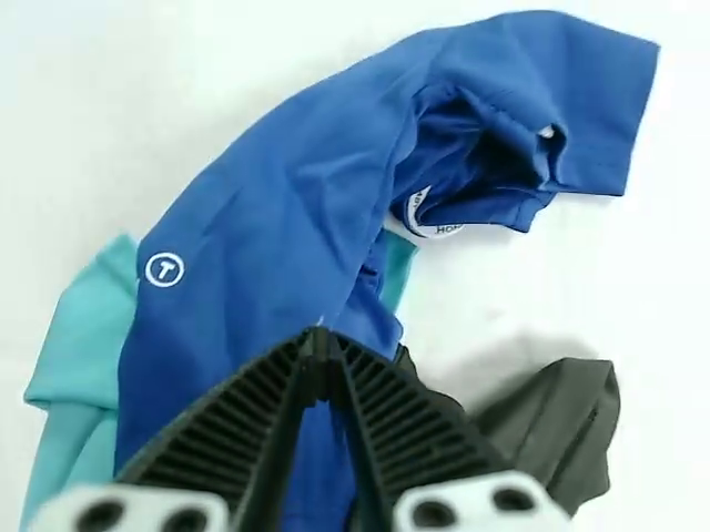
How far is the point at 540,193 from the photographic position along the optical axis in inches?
8.93

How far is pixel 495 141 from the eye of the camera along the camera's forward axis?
8.47 inches

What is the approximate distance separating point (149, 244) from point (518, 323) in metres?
0.167

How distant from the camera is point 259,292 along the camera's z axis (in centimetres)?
17.0

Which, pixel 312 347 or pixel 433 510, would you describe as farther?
pixel 312 347

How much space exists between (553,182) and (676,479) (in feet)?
0.468

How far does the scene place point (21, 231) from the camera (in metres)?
0.326

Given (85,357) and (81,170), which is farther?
(81,170)

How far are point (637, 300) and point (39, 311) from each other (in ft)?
1.121

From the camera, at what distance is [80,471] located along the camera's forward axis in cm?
20.5

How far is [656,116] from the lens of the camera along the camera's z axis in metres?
0.226

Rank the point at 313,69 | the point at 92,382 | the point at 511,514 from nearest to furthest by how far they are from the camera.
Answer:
the point at 511,514 < the point at 92,382 < the point at 313,69

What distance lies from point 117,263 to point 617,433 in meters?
0.245

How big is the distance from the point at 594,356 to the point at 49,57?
0.365 m

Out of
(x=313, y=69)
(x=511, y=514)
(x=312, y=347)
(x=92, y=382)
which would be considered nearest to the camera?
(x=511, y=514)

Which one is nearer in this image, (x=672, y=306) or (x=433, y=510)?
(x=433, y=510)

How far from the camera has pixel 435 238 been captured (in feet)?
0.825

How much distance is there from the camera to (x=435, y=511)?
0.075 m

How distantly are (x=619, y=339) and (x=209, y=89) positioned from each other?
0.252 m

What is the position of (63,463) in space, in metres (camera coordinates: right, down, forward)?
(-0.120, 0.082, 0.208)

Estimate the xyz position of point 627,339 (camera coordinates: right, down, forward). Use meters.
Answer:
(0.123, 0.033, 0.228)

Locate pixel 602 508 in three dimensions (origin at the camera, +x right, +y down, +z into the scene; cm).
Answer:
(11.3, 11.1, 22.9)

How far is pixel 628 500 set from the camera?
0.226m
